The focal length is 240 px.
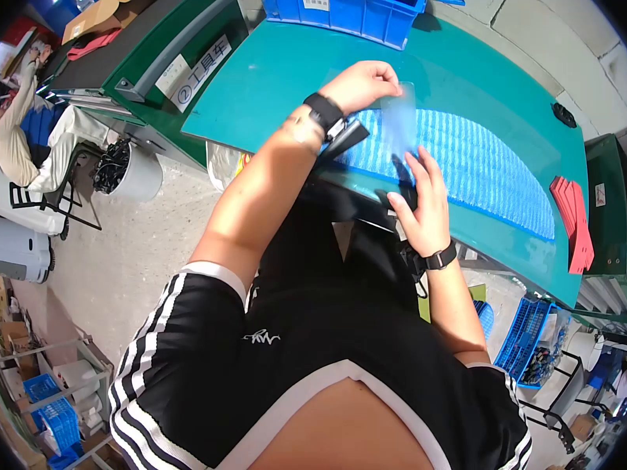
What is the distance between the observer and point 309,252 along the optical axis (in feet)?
1.880

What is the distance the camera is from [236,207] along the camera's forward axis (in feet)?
0.889

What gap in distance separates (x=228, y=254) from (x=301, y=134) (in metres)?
0.167

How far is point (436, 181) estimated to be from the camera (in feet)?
0.940

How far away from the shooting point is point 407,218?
0.981 feet

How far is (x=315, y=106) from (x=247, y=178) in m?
0.119

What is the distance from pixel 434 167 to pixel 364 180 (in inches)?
4.30

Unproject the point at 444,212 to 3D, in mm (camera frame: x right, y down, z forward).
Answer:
(181, -31, 297)

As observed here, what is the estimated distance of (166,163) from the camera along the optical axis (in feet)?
3.782

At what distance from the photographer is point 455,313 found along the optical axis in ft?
1.007

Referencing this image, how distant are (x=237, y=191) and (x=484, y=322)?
1.058 meters

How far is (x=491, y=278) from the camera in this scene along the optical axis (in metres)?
1.034

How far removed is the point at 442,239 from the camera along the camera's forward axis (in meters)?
0.304

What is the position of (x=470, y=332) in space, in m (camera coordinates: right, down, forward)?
(0.249, 0.153, 0.300)

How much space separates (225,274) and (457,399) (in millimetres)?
273

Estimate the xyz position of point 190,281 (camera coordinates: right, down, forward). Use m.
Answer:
(-0.120, 0.046, 0.211)

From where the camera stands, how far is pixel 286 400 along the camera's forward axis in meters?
0.162
